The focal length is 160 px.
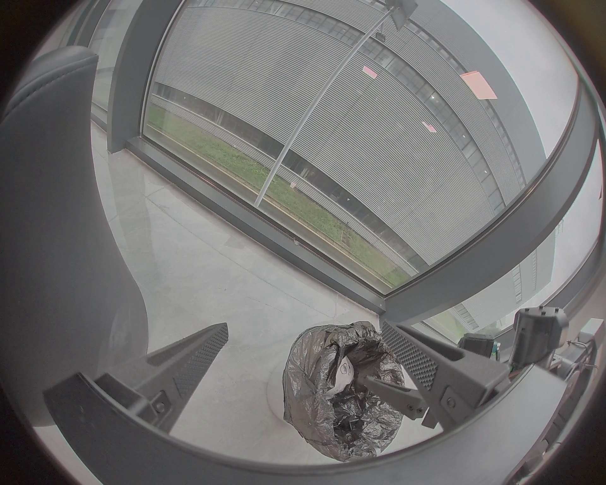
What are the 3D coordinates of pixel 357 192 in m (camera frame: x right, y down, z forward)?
(0.169, -0.160, 0.481)

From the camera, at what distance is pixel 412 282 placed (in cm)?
61.4

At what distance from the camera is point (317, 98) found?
33.8cm

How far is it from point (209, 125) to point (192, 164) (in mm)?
177

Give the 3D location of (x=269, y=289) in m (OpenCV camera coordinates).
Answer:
(-0.101, 0.139, 0.485)

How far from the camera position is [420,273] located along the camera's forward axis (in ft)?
1.948

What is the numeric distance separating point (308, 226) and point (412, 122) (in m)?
0.463

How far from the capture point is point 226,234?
1.682 feet

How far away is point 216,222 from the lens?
1.688ft

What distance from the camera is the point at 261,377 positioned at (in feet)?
1.054

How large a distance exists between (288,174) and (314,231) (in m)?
0.222

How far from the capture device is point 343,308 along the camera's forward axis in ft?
1.985

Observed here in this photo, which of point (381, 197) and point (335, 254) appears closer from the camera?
point (381, 197)

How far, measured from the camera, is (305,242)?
0.622 m

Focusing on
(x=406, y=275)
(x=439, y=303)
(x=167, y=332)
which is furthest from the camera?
(x=406, y=275)

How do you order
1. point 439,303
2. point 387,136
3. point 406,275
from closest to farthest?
point 387,136, point 439,303, point 406,275

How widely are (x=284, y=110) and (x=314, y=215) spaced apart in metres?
0.342

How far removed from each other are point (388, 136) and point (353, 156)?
0.110 meters

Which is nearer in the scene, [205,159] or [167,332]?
[167,332]

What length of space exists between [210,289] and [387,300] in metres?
0.721

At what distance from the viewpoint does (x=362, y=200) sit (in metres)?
0.493

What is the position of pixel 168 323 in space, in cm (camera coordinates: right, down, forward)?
(-30.1, 17.8, 27.9)
